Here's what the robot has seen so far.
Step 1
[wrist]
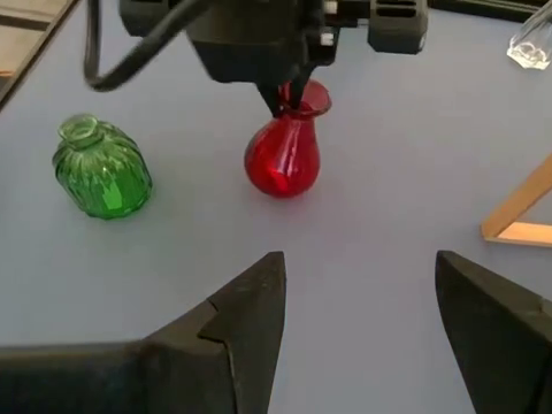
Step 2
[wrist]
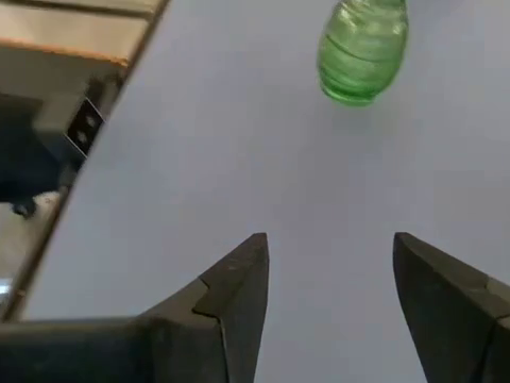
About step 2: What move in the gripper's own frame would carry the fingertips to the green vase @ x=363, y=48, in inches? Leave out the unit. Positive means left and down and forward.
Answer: [-1.7, -2.6, +7.9]
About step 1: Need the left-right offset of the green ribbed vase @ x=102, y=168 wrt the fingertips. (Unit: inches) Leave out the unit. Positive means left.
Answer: +7.0
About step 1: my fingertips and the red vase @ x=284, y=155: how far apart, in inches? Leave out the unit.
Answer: 7.8
